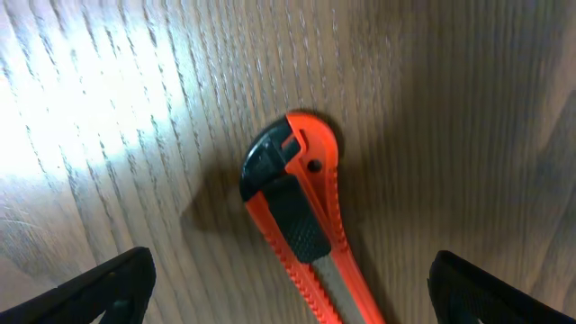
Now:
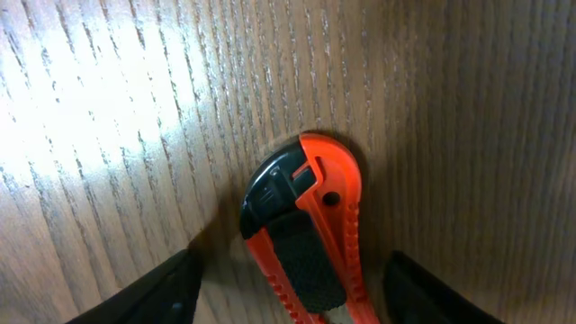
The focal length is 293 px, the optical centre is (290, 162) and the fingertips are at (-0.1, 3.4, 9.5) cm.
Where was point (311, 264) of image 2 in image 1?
[300, 221]
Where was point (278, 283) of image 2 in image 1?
[273, 239]
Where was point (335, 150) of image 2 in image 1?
[315, 124]
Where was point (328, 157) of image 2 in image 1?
[310, 129]
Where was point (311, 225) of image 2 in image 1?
[299, 187]
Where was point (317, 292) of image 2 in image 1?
[307, 244]
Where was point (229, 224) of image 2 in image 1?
[230, 190]
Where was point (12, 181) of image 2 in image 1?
[45, 163]
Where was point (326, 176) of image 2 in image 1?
[308, 145]
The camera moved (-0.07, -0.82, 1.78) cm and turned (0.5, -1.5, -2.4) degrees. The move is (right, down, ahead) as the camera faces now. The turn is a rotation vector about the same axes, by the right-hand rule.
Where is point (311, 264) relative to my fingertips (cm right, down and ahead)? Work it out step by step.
Same point in image 1: (300, 221)
Lens distortion: small
Without the rotation = (300, 221) rotated by (-0.5, 1.5, 2.4) degrees = (305, 224)
Shift in y = 224 - 264 = -40 px
Pixels from centre = 224 - 162 = 62 px
Depth = (focal length * move down - pixels from centre * move ahead) / shift = (293 * (-0.82) - 62 * 1.78) / (-40) = (-240.26 - 110.36) / (-40) = -350.62 / (-40) = 8.8 cm
Right of the camera = (x - centre x) * depth / focal length = (311 - 290) * 8.8 / 293 = 0.6 cm
Down from the camera = (y - centre y) * depth / focal length = (264 - 162) * 8.8 / 293 = 3.1 cm
From the fingertips = (right, down, depth) - fingertips = (0.6, 3.1, 8.8) - (-0.1, 3.4, 9.5) = (0.7, -0.3, -0.7) cm
Between the fingers? yes
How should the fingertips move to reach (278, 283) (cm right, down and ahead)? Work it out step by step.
Same point in image 1: (273, 239)
Lens distortion: small
Without the rotation = (273, 239) rotated by (-0.5, 1.5, 2.4) degrees = (277, 241)
Shift in y = 241 - 283 = -42 px
Pixels from centre = 241 - 162 = 79 px
Depth = (focal length * move down - pixels from centre * move ahead) / shift = (293 * (-0.82) - 79 * 1.78) / (-42) = (-240.26 - 140.62) / (-42) = -380.88 / (-42) = 9.1 cm
Right of the camera = (x - centre x) * depth / focal length = (278 - 290) * 9.1 / 293 = -0.4 cm
Down from the camera = (y - centre y) * depth / focal length = (283 - 162) * 9.1 / 293 = 3.8 cm
From the fingertips = (right, down, depth) - fingertips = (-0.4, 3.8, 9.1) - (-0.1, 3.4, 9.5) = (-0.3, 0.4, -0.4) cm
Between the fingers? yes
